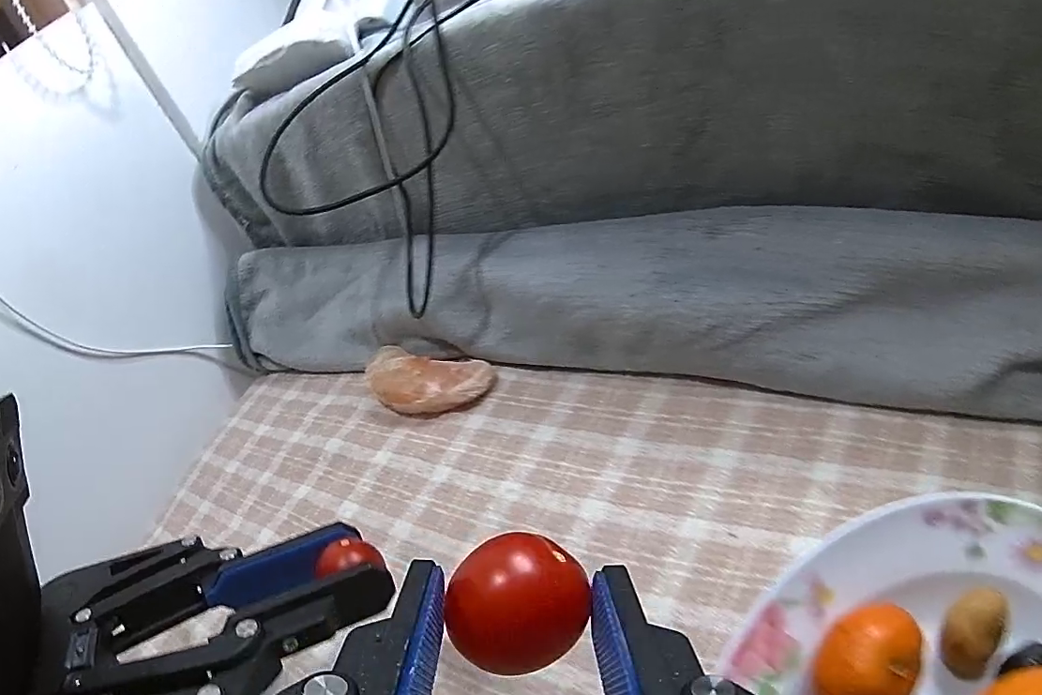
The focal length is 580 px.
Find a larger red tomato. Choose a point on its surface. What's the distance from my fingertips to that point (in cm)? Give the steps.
Where the fingertips would meet: pixel (515, 592), depth ≈ 12.9 cm
Larger red tomato: pixel (520, 596), depth ≈ 12.0 cm
Ahead = object depth - fingertip depth = 12.0 - 12.9 = -0.9 cm
Right of the fingertips ≈ 0.1 cm
Down from the fingertips ≈ -0.2 cm
Total distance = √(ahead² + right² + down²) = √((-0.9)² + 0.1² + (-0.2)²) = 0.9 cm
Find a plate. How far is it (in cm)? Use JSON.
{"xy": [916, 551], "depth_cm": 16.4}
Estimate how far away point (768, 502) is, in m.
0.23
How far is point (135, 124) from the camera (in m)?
0.37
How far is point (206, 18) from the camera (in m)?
0.38
